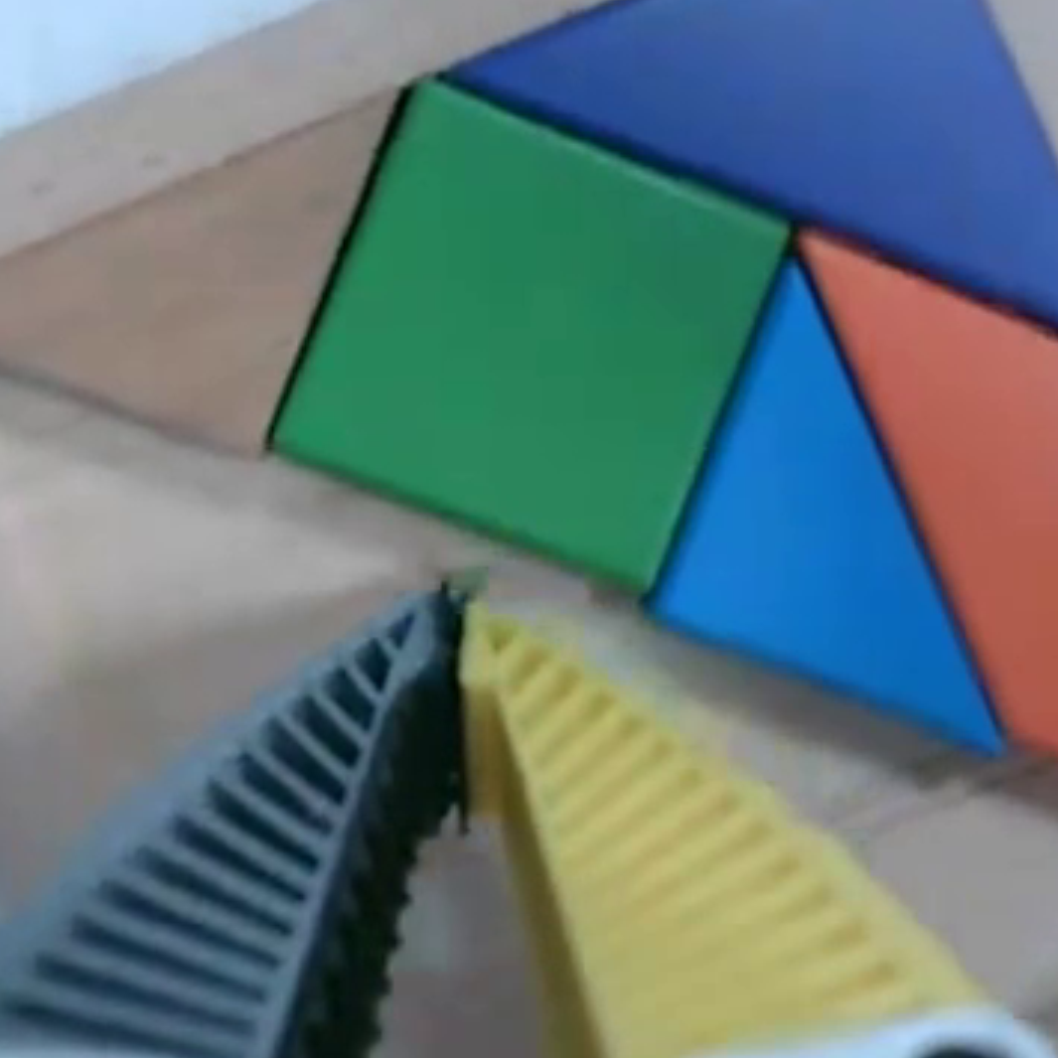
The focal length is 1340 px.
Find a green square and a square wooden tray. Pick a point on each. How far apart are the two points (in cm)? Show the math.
Green square: at (537, 344), depth ≈ 11.9 cm
Square wooden tray: at (332, 70), depth ≈ 12.1 cm
Difference across the image ≈ 3.1 cm
Depth difference = 12.1 − 11.9 = 0.2 cm
Distance = √(difference across the image² + depth difference²) = √(3.1² + 0.2²) = 3.1 cm
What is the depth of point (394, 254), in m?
0.12
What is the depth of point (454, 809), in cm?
12.1
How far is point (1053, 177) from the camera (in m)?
0.12
